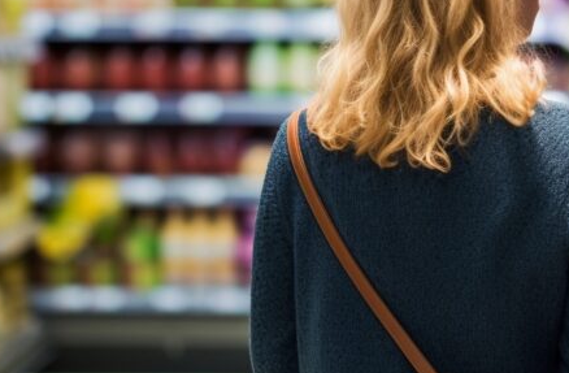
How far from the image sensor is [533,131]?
5.94 feet

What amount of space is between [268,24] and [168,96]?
24.4 inches

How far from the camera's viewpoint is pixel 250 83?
6734 mm

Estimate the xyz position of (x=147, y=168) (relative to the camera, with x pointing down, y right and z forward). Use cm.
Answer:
(-9, -68, 683)

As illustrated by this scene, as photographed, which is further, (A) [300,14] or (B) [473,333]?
(A) [300,14]

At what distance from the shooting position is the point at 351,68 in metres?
1.87

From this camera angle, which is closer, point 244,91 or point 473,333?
point 473,333

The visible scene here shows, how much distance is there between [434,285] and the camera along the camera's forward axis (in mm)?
1845

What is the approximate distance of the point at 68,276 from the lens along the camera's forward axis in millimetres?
6731

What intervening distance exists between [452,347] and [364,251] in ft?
0.60

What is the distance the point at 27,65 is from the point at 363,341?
16.5 ft

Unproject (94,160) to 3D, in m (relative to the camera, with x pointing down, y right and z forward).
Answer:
(-0.13, -0.95, 6.84)

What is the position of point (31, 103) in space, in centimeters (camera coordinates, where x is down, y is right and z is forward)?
(-41, -124, 672)

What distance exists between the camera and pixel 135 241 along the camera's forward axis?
668 cm

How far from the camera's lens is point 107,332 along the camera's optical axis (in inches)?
258

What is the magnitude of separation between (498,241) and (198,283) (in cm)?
492

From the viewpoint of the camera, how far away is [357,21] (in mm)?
1893

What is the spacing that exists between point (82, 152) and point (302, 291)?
4.95 meters

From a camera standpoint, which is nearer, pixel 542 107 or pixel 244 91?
pixel 542 107

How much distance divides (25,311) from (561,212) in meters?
4.89

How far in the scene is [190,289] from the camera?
263 inches
